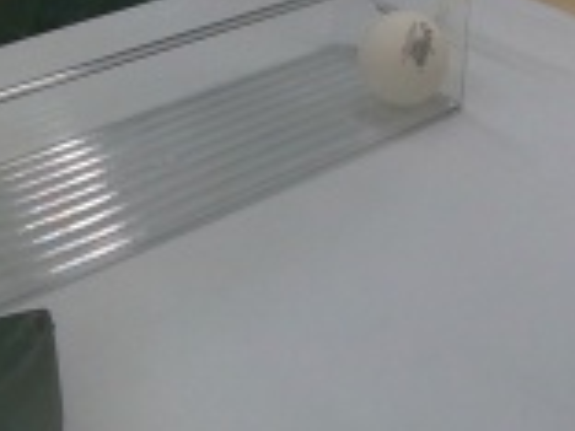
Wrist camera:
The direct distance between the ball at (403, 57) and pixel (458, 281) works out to 105mm.
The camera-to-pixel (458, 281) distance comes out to 264mm.
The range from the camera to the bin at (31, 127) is 251mm.
